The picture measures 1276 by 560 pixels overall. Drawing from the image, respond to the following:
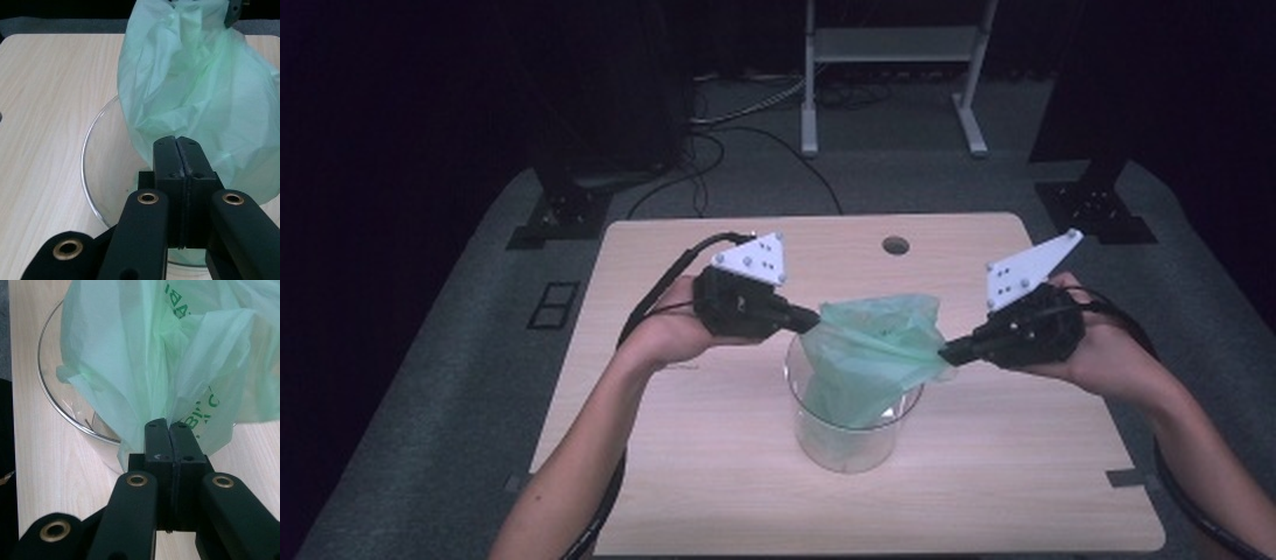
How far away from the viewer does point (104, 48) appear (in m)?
0.526

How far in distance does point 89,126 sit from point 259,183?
1.015ft

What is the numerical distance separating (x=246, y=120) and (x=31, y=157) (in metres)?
0.343

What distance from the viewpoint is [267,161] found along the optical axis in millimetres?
155

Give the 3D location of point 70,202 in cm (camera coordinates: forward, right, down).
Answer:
(34.8, -9.4, 8.5)

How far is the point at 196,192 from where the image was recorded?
0.081m

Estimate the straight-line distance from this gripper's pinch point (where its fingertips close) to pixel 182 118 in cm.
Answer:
4.1

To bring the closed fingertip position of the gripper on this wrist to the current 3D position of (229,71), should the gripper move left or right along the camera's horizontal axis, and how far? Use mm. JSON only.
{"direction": "right", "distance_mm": 43}

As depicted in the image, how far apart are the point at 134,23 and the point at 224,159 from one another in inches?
4.36

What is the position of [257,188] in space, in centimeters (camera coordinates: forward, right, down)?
(16.0, 7.6, 3.1)

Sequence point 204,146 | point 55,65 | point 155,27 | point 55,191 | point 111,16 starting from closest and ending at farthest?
1. point 204,146
2. point 155,27
3. point 55,191
4. point 55,65
5. point 111,16

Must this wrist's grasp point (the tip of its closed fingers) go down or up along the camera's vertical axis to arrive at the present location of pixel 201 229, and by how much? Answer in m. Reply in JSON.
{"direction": "down", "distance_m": 0.022}

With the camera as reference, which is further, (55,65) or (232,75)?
(55,65)

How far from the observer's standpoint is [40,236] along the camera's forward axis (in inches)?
12.93

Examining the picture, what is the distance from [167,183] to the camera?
0.268 feet

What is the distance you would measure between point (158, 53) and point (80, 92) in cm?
33.1

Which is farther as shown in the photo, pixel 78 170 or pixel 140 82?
pixel 78 170

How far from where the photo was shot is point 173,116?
148 millimetres

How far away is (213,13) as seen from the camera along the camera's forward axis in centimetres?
16.8

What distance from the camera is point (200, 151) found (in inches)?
4.10

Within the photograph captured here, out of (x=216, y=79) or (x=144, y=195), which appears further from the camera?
(x=216, y=79)

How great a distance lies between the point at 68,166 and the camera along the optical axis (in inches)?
14.98

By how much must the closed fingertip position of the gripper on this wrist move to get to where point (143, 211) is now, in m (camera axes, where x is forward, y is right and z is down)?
(-0.046, -0.014, 0.011)

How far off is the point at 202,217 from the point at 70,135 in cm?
35.6

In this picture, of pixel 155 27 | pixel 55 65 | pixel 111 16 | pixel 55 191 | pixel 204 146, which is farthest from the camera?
pixel 111 16

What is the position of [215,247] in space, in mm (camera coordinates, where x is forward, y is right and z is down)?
(74, 22, 32)
